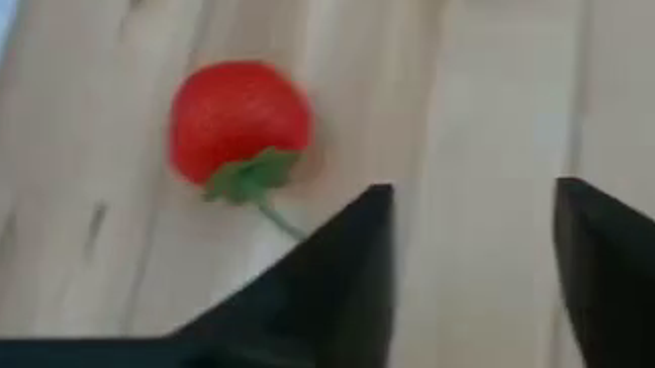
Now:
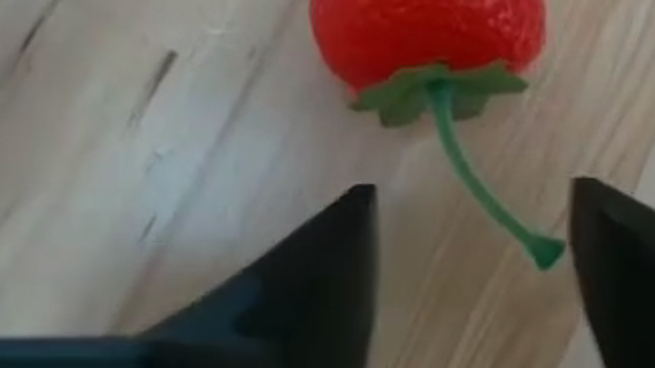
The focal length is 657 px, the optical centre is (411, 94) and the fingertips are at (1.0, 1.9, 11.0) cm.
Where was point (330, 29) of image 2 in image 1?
[180, 155]
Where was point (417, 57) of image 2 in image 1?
[233, 158]
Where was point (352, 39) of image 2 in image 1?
[193, 158]
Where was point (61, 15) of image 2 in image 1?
[25, 206]
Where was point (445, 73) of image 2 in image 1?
[253, 163]
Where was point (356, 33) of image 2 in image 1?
[194, 154]
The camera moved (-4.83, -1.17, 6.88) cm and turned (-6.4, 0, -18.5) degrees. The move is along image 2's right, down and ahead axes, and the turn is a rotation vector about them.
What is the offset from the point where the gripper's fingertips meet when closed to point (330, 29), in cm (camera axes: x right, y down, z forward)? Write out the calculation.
In image 1: (180, 155)
Lens distortion: small
With the camera's turn undone = (180, 155) rotated by (6.4, 0, 18.5) degrees = (184, 6)
Disparity in x = 184 − 330 = -146 px
Pixels from centre = 184 − 411 = -227 px
Depth = (focal length × move right − pixels from centre × move ahead) / disparity = (657 × (-4.83) − (-227) × 6.88) / (-146) = (-3173.31 − (-1561.76)) / (-146) = -1611.55 / (-146) = 11.0 cm
Right of the camera = (x − centre x) × depth / focal length = (330 − 411) × 11.0 / 657 = -1.4 cm
Down from the camera = (y − centre y) × depth / focal length = (29 − 94) × 11.0 / 657 = -1.1 cm
From the fingertips = (right, down, depth) − fingertips = (-1.4, -1.1, 11.0) − (1.0, 1.9, 11.0) = (-2.4, -3.0, 0.0) cm
Between the fingers? no
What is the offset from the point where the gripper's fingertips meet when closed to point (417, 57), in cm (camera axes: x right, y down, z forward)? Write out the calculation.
In image 1: (233, 158)
Lens distortion: small
With the camera's turn undone = (233, 158) rotated by (6.4, 0, 18.5) degrees = (234, 26)
Disparity in x = 234 − 417 = -183 px
Pixels from centre = 234 − 411 = -177 px
Depth = (focal length × move right − pixels from centre × move ahead) / disparity = (657 × (-4.83) − (-177) × 6.88) / (-183) = (-3173.31 − (-1217.76)) / (-183) = -1955.55 / (-183) = 10.7 cm
Right of the camera = (x − centre x) × depth / focal length = (417 − 411) × 10.7 / 657 = 0.1 cm
Down from the camera = (y − centre y) × depth / focal length = (57 − 94) × 10.7 / 657 = -0.6 cm
From the fingertips = (right, down, depth) − fingertips = (0.1, -0.6, 10.7) − (1.0, 1.9, 11.0) = (-0.9, -2.5, -0.3) cm
Between the fingers? no
